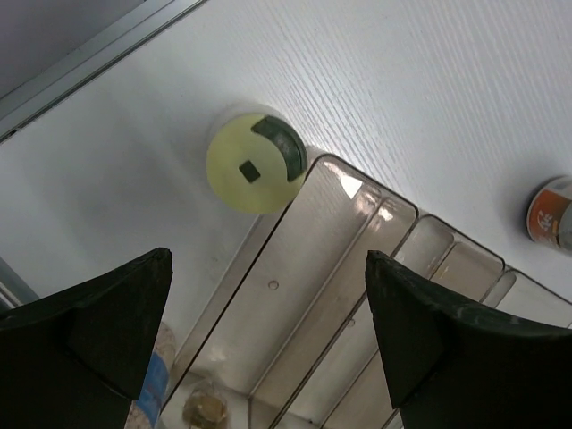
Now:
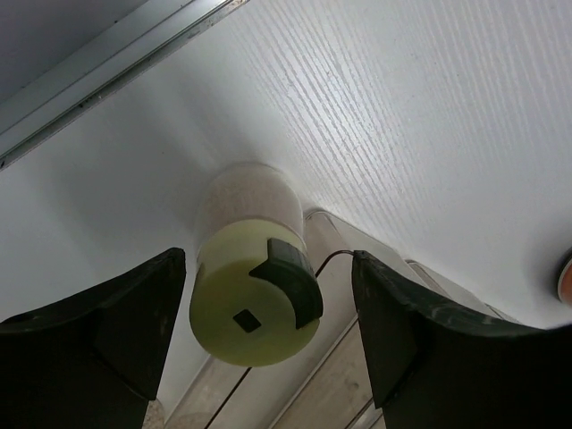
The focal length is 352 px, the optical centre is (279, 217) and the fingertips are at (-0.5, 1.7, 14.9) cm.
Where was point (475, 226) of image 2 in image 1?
[448, 165]
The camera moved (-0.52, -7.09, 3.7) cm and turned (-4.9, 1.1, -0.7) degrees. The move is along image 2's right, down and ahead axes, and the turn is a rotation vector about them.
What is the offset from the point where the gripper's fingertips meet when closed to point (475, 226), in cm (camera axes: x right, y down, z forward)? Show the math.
Match in image 1: (448, 165)
Lens distortion: small
With the camera's turn undone = (448, 165) rotated by (4.9, -1.1, 0.7) degrees = (443, 136)
Disparity in y = 136 − 226 = -90 px
Pixels from centre = 136 − 217 = -81 px
Depth = (focal length × move down − pixels from centre × move ahead) / disparity = (352 × (-7.09) − (-81) × 3.7) / (-90) = (-2495.68 − (-299.7)) / (-90) = -2195.98 / (-90) = 24.4 cm
Right of the camera = (x − centre x) × depth / focal length = (475 − 279) × 24.4 / 352 = 13.6 cm
Down from the camera = (y − centre y) × depth / focal length = (226 − 217) × 24.4 / 352 = 0.6 cm
Offset = (right, down, depth) − fingertips = (13.6, 0.6, 24.4) − (-0.5, 1.7, 14.9) = (14.1, -1.1, 9.5) cm
Between the fingers? no
